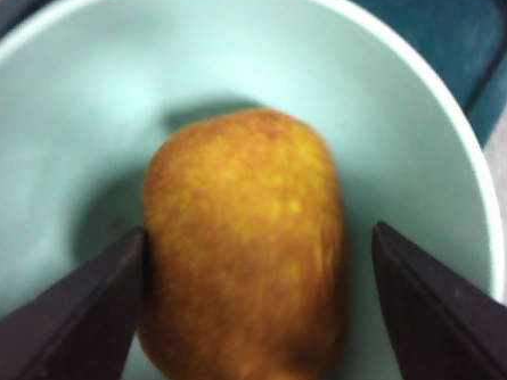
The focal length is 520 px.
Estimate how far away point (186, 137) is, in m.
0.13
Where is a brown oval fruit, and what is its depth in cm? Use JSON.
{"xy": [246, 303], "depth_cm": 10.7}
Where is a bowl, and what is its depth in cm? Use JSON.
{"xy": [39, 148], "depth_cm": 14.1}
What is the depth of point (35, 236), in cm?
14.2
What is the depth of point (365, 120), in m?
0.14
